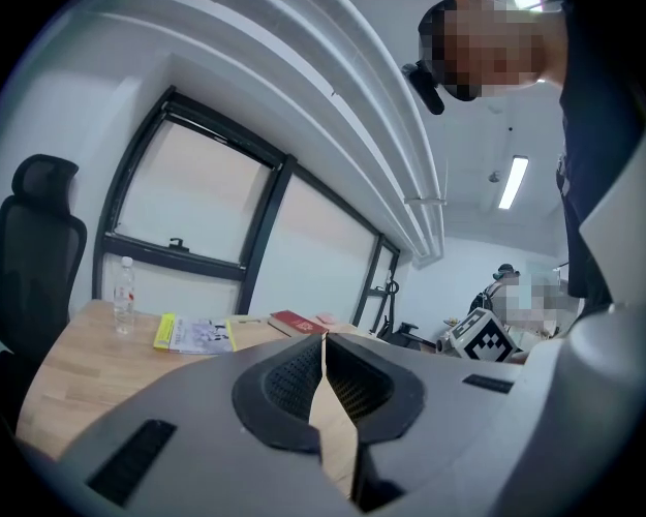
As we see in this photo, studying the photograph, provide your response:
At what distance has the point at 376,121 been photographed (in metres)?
0.741

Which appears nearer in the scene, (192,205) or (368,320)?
(192,205)

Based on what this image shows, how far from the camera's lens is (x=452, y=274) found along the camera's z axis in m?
2.783

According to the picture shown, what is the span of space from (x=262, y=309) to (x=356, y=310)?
1527 mm

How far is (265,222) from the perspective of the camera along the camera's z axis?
98.2 cm

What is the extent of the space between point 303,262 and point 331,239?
1.341 ft

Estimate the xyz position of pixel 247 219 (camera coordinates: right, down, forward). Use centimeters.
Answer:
(-51.3, -26.4, 98.0)

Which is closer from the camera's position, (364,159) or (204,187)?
(204,187)

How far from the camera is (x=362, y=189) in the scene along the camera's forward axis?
4.439 feet

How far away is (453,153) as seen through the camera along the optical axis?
150.6 centimetres

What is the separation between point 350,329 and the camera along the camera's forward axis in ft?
3.279

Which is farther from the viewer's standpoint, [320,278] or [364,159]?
[320,278]

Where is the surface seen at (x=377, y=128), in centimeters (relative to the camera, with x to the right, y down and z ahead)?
(35.3, -83.2, 79.3)

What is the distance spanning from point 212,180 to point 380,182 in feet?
4.563

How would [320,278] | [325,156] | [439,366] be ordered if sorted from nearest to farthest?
[439,366], [325,156], [320,278]

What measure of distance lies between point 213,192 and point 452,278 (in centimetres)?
403.6

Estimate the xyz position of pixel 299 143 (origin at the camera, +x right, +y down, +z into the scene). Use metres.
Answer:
(-0.158, -0.774, 0.893)

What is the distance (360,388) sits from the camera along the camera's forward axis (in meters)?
0.066

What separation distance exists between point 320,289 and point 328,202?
898 mm

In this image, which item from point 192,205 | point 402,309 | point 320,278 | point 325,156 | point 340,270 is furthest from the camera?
point 402,309

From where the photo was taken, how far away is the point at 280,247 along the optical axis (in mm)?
1207

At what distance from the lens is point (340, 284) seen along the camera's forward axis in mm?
1862

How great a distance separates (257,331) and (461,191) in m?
3.628
